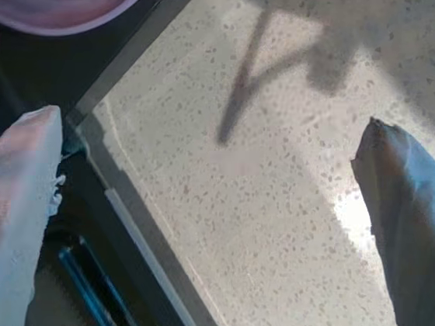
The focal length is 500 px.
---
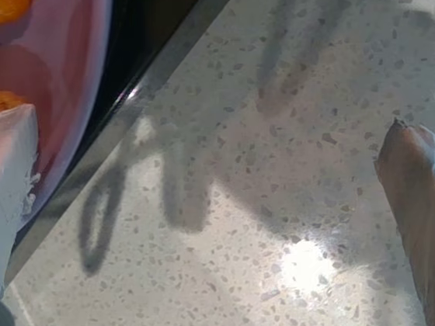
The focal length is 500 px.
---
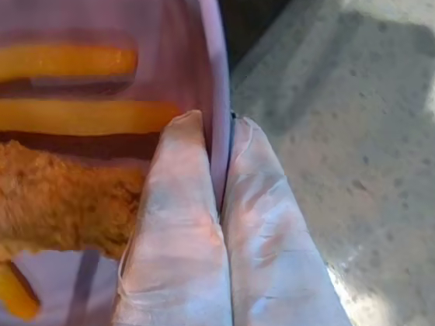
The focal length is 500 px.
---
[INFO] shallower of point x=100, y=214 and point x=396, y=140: point x=100, y=214
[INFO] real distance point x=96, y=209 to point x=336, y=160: 9.0 centimeters
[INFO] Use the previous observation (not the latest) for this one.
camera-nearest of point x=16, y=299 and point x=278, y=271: point x=278, y=271
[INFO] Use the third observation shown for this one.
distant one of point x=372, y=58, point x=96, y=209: point x=372, y=58
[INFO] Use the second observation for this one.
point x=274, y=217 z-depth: 19.1 centimeters
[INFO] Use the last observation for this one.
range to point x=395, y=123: 17.2 centimeters
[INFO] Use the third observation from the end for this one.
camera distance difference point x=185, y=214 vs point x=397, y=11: 9.5 centimeters
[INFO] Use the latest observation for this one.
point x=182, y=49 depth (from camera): 13.4 centimeters
